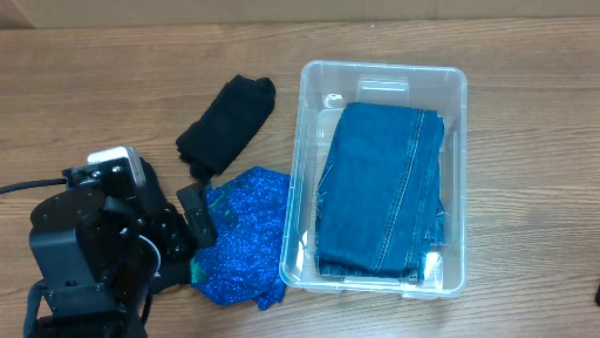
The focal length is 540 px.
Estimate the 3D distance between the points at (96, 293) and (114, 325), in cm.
3.6
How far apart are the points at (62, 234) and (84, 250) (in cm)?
2.1
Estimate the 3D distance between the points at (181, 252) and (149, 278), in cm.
5.7
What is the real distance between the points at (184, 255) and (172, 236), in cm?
2.5
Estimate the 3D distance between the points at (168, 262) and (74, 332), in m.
0.165
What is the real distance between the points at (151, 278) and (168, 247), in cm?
5.0
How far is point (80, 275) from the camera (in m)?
0.417
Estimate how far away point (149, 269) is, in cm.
50.8
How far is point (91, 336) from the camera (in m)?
0.400
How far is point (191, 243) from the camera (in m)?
0.561
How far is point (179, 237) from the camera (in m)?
0.550
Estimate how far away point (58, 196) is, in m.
0.447
